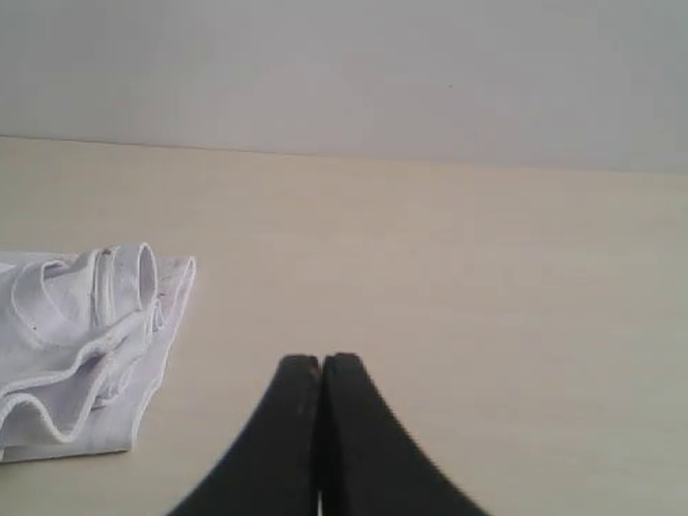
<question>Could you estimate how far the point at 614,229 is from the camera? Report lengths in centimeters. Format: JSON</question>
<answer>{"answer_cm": 60.3}</answer>
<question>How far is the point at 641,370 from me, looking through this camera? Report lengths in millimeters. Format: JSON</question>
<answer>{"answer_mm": 447}</answer>
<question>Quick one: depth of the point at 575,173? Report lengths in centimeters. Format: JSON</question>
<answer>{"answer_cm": 69.6}</answer>
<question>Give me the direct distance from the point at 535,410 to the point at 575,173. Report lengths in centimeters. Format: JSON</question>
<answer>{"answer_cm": 35.6}</answer>
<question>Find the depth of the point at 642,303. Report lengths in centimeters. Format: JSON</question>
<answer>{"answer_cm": 51.0}</answer>
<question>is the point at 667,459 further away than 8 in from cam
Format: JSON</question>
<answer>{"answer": true}</answer>
